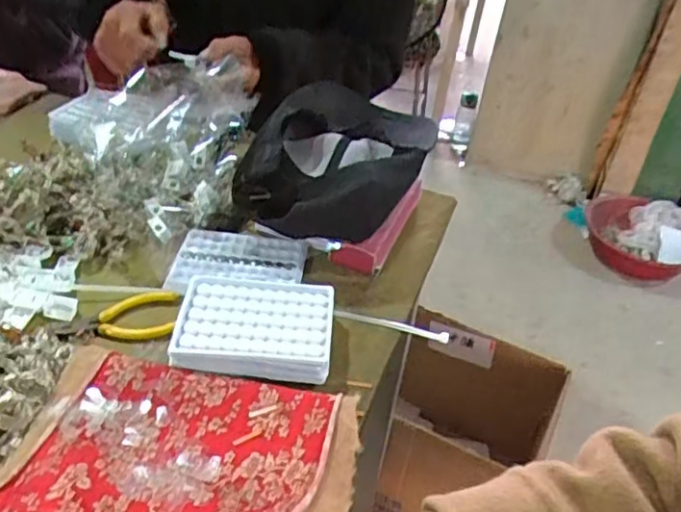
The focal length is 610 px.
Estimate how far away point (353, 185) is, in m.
0.628
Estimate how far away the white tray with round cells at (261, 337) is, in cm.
52.9
